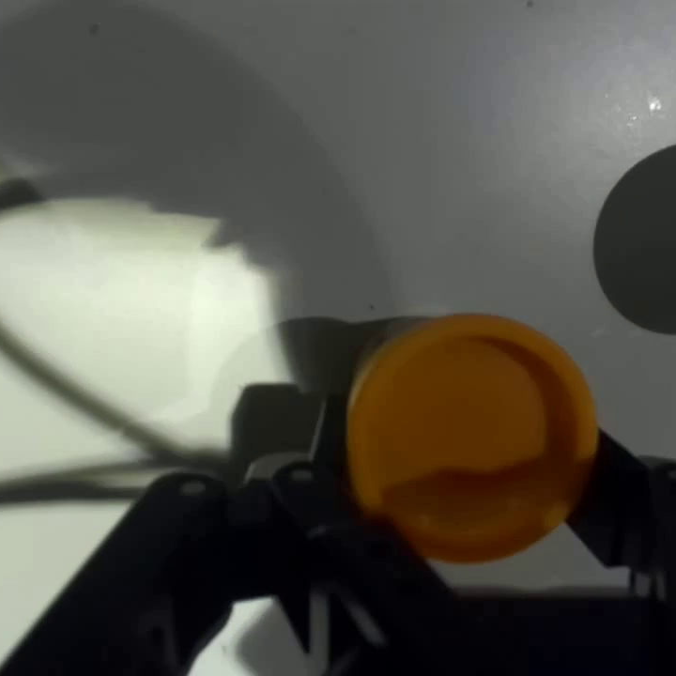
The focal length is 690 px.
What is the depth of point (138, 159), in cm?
17.9
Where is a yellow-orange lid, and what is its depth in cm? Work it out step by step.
Location: (470, 405)
Edge pixels: (347, 438), (596, 438)
Span in the image = 596 - 347 = 249 px
Actual span ≈ 5.1 cm
Distance from the camera = focal length · actual span / span in the image = 690 · 5.1 / 249 = 14.1 cm
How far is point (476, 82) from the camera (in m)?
0.180
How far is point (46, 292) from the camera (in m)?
0.184
